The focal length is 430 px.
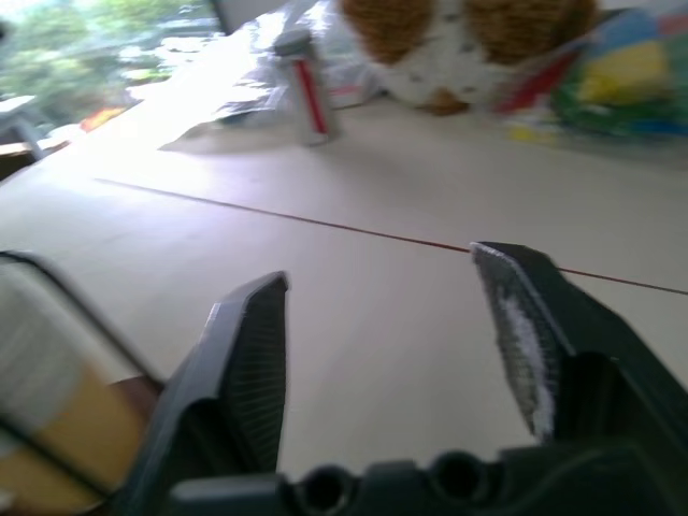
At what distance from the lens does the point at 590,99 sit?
296 millimetres

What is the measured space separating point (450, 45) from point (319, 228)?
18.7cm

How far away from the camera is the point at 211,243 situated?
13.99 inches

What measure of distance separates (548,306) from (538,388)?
1.4 cm

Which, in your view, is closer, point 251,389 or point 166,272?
point 251,389

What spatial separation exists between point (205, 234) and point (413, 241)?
18.1cm

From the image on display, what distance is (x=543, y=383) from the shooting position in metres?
0.07

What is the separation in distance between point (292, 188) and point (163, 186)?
16.0 centimetres

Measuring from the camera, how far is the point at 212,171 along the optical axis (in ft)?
1.52

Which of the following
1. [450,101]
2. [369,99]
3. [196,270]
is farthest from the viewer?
[369,99]

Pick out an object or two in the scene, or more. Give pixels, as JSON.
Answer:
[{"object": "cups", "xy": [43, 397]}]

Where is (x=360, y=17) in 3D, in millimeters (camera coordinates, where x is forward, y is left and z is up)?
(357, -18, 205)

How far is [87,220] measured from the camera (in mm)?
434

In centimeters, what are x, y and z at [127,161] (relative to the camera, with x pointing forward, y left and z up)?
(53.6, 27.1, 12.3)

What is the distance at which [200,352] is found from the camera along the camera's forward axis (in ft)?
0.22

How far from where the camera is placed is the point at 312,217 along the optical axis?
354 mm

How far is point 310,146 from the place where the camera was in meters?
0.46

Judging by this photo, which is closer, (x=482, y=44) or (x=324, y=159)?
(x=482, y=44)
